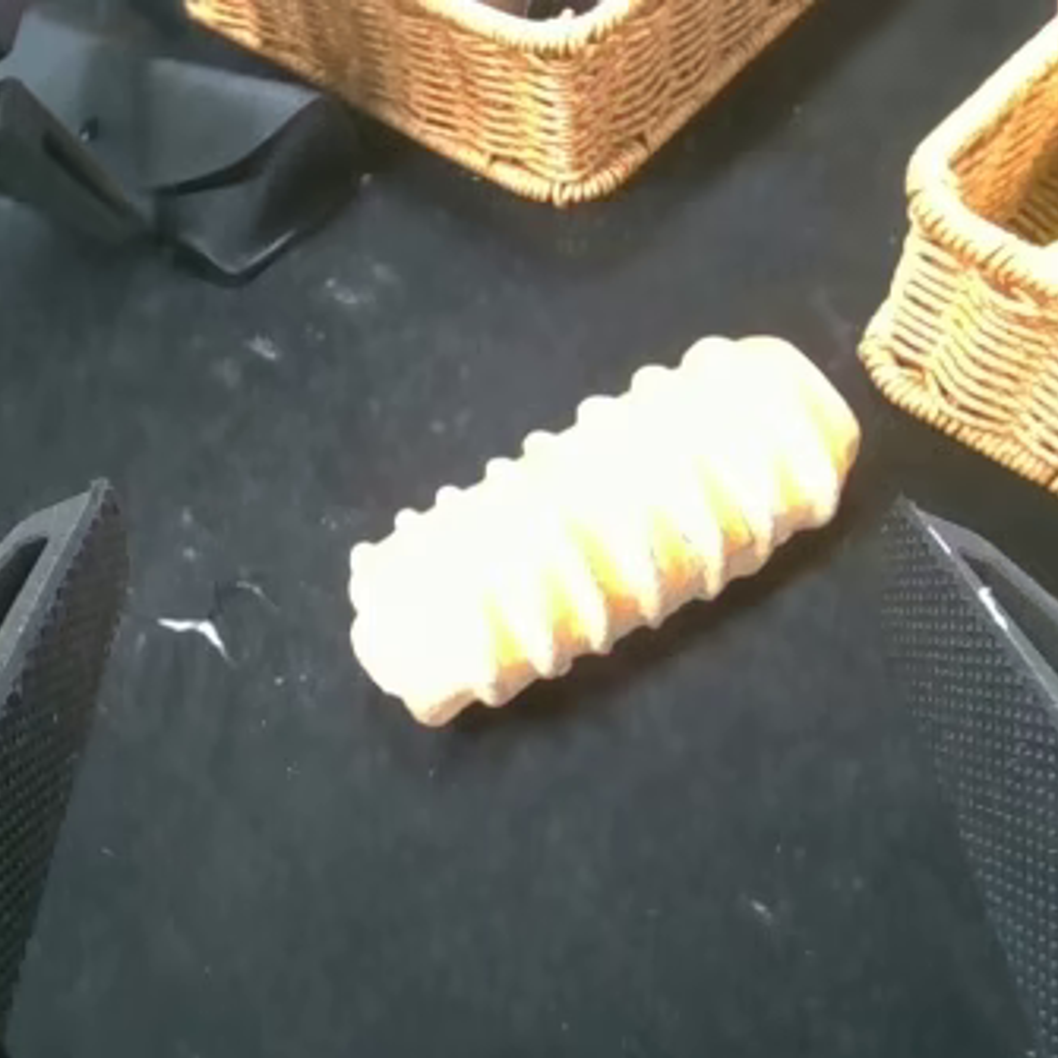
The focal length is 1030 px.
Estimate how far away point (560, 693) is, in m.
0.28
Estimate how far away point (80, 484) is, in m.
0.34
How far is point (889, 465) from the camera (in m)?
0.29
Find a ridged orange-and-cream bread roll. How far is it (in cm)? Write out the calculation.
Location: (649, 503)
Opposite edges: (367, 668), (833, 388)
Span in the image = sqrt((833 - 367)^2 + (668 - 388)^2) = 544 px
Real span: about 14.5 cm
Distance = focal length * real span / span in the image = 1030 * 14.5 / 544 = 27.5 cm
